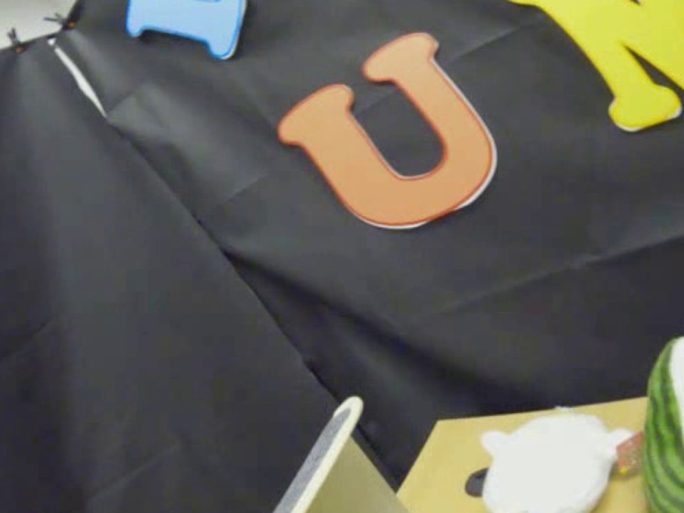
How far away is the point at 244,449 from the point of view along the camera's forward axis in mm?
767

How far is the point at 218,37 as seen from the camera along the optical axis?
0.721 m

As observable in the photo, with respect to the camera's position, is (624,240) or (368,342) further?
(368,342)

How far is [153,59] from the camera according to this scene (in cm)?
81.4

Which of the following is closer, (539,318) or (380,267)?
(539,318)

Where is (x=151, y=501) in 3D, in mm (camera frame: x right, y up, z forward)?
(-340, -499, 625)

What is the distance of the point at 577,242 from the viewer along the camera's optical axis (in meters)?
0.596

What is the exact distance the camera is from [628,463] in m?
0.354

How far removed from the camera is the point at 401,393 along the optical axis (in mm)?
862

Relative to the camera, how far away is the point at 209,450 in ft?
2.386

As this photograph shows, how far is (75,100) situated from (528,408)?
1.184 metres

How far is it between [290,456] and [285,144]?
70.8 cm

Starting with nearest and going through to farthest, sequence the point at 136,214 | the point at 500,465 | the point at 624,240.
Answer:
the point at 500,465 → the point at 624,240 → the point at 136,214

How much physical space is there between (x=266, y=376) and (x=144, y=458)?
0.310m

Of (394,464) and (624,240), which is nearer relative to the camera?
(624,240)

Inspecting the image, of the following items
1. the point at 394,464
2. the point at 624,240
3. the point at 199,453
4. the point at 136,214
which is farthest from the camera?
the point at 394,464

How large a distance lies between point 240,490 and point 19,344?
1.759 feet

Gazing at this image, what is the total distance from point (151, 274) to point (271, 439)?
0.451 m

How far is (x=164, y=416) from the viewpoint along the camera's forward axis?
0.703 meters

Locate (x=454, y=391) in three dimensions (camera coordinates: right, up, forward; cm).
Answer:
(22.7, -28.9, 80.4)

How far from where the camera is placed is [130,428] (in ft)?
2.163

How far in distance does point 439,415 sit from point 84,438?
695mm

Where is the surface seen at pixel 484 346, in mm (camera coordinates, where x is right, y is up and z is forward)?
(254, -168, 732)
